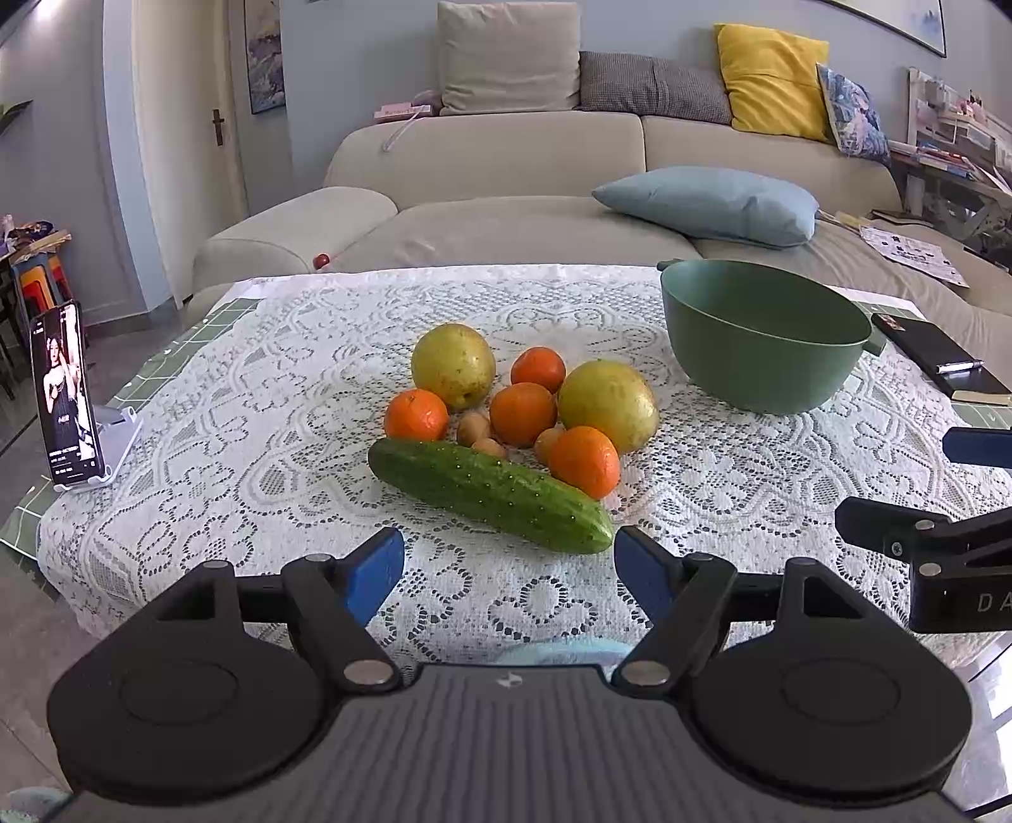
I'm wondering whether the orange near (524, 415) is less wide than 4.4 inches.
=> yep
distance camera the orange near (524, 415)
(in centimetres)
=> 32 centimetres
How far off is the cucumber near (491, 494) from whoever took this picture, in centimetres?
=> 25 centimetres
